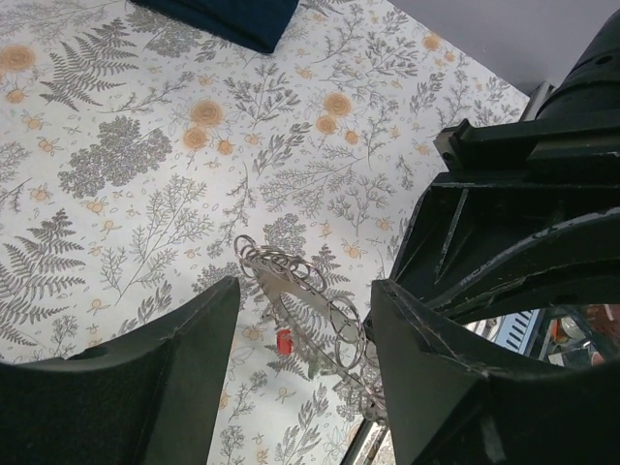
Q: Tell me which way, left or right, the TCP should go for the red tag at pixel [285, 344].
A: left
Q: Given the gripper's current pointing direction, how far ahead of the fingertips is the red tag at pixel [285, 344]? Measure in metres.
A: 0.090
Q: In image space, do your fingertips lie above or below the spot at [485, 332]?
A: above
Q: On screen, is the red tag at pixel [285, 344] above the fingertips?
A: no
